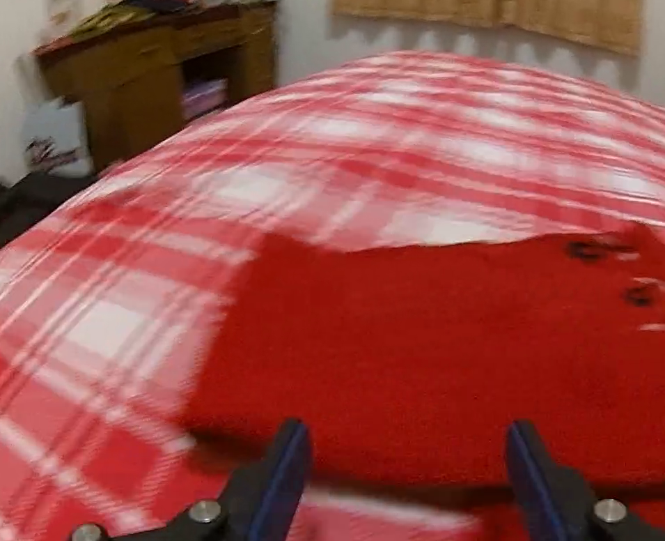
**Question:** Is the wooden desk near [166, 67] more than 2300 mm from where the picture was taken? Reply YES or NO.
**Answer:** NO

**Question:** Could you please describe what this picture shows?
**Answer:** A folded red piece of fabric with some dark details lies on a red and white plaid bed cover in front of a gripper, with a wooden desk and curtains in the background.

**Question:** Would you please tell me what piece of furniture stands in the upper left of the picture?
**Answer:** A wooden desk

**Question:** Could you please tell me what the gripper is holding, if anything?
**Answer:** The gripper does not appear to be holding anything between its fingers.

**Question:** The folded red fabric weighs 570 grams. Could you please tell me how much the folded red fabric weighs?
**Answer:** 570 grams

